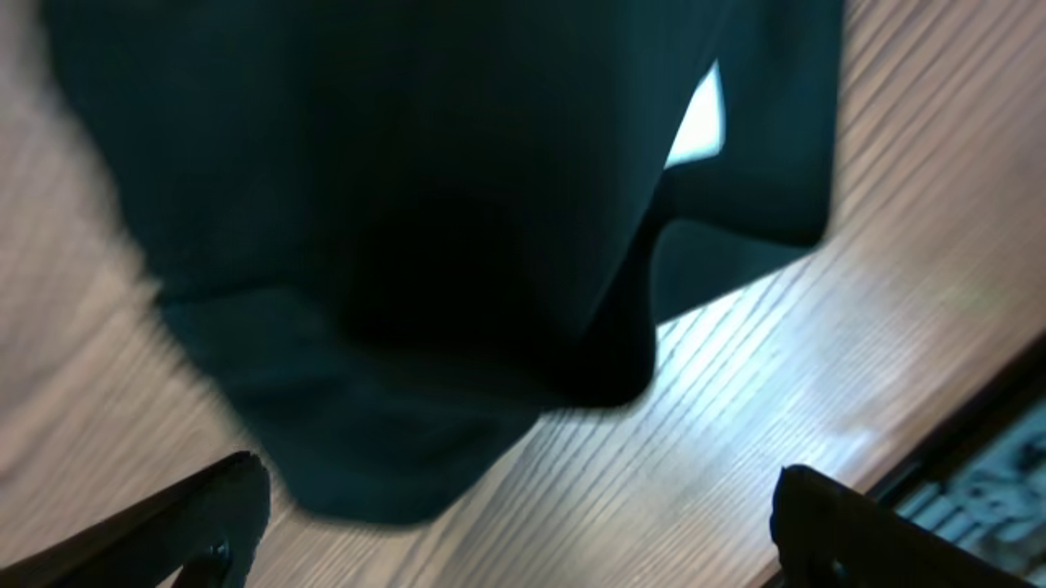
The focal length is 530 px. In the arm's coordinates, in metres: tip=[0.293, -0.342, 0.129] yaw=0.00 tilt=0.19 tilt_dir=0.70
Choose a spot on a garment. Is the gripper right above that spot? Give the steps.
Garment: at (419, 229)
Where the gripper would land: (477, 277)
Error right in the image ≈ -0.021 m
Error up in the image ≈ 0.020 m
Image right, in the arm's axes = (cos(yaw), sin(yaw)) = (cos(0.00), sin(0.00)) = (1.000, 0.000)
Image up, in the arm's axes = (-sin(yaw), cos(yaw)) = (0.000, 1.000)
Move = error right × image right + error up × image up = -0.021 × (1.000, 0.000) + 0.020 × (0.000, 1.000) = (-0.021, 0.020) m
Goal = tip + move = (0.293, -0.342) + (-0.021, 0.020) = (0.272, -0.322) m
Length of the move = √((-0.021)² + 0.020²) = 0.029 m
Lined up (within 0.02 m)? 0.029 ≥ 0.02, so no
